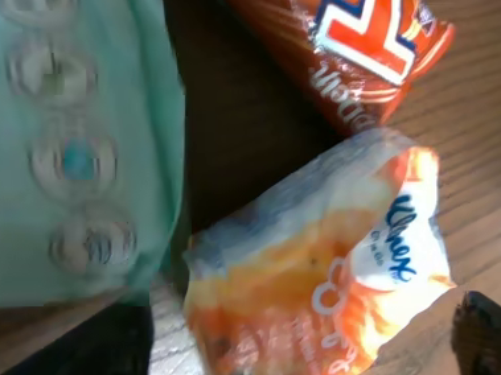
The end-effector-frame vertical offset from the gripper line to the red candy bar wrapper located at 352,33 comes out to 5.5 centimetres up.
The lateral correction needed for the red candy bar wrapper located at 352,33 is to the right.
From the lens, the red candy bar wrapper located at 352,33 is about 10.5 centimetres away.
